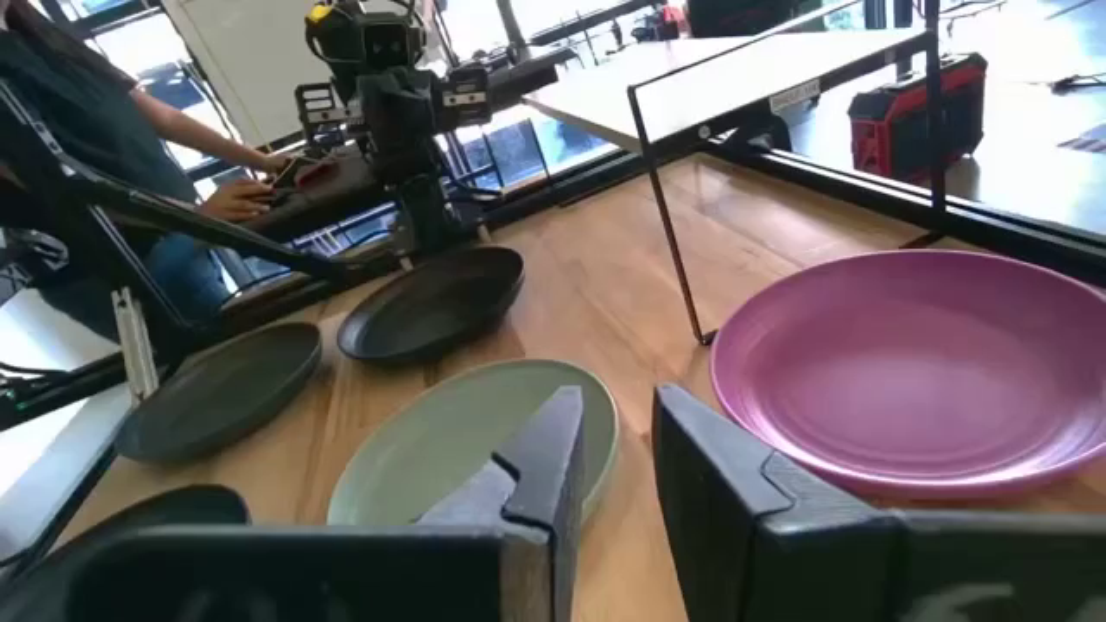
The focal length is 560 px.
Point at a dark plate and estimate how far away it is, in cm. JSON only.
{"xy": [446, 301], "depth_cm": 59.3}
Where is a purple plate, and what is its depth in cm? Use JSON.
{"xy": [908, 365], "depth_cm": 31.6}
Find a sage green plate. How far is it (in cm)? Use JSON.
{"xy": [432, 446], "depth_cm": 39.1}
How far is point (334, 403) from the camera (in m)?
0.492
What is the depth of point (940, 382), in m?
0.298
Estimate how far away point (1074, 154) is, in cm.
208.4
